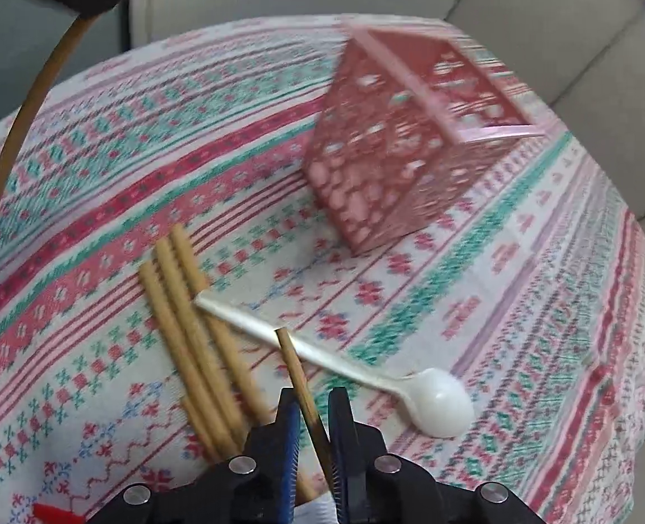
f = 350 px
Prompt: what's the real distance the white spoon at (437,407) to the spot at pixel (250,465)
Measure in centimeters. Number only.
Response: 11.7

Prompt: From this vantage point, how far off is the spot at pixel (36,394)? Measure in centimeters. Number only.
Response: 11.0

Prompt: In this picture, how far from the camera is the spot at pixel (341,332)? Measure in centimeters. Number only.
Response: 17.1

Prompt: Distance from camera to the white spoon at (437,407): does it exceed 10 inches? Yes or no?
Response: no

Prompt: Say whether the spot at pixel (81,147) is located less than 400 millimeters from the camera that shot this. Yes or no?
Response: yes

